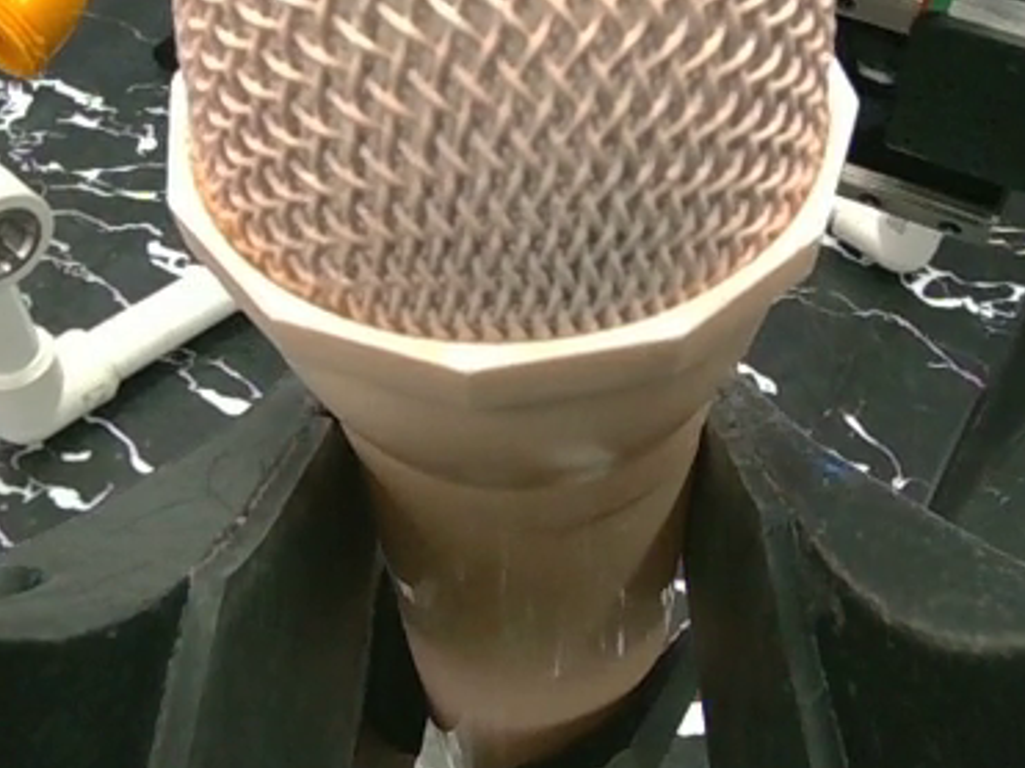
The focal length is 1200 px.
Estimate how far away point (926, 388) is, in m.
0.559
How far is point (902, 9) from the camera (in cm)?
22.0
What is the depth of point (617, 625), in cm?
12.6
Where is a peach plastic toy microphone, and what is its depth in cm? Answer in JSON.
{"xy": [515, 100], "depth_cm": 7.0}
